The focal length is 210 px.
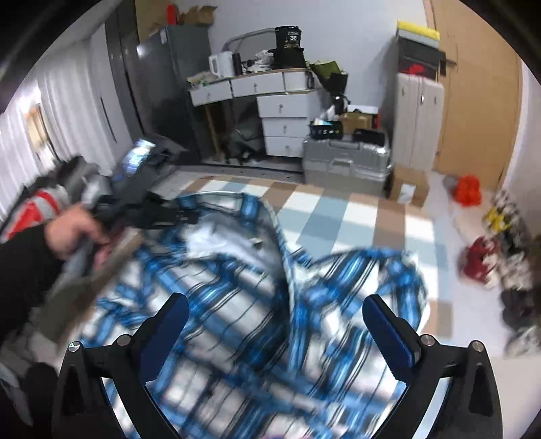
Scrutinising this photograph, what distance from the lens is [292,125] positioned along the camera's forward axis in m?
1.191

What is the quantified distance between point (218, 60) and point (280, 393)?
1613 mm

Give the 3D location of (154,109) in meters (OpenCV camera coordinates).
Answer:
(-1.120, -1.139, 1.427)

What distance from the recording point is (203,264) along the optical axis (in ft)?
1.003

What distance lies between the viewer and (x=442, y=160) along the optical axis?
3.903 ft

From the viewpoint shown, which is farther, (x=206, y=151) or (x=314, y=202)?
(x=206, y=151)

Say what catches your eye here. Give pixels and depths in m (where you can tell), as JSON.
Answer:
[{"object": "orange bag", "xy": [468, 191]}, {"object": "shirt", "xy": [355, 270], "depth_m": 0.242}]

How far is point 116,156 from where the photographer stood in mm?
2047

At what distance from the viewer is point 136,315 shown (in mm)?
251

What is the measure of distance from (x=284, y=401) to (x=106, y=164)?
312.4cm

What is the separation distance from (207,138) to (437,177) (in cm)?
196.5

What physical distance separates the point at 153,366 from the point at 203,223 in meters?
0.284

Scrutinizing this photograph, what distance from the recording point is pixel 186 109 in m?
1.341

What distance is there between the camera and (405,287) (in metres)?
0.203

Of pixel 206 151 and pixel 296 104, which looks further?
pixel 206 151

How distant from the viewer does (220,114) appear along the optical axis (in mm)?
1642

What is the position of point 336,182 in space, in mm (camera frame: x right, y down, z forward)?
(322, -275, 1063)

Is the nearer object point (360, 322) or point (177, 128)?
point (360, 322)
